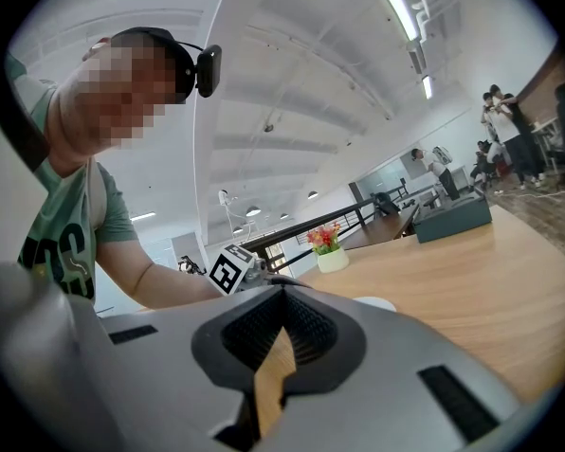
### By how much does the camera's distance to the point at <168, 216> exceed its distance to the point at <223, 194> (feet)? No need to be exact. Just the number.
11

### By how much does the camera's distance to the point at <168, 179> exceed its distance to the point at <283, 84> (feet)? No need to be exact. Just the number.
4

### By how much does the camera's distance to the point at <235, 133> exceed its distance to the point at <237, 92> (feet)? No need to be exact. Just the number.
3

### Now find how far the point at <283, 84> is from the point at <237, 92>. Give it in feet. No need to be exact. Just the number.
3

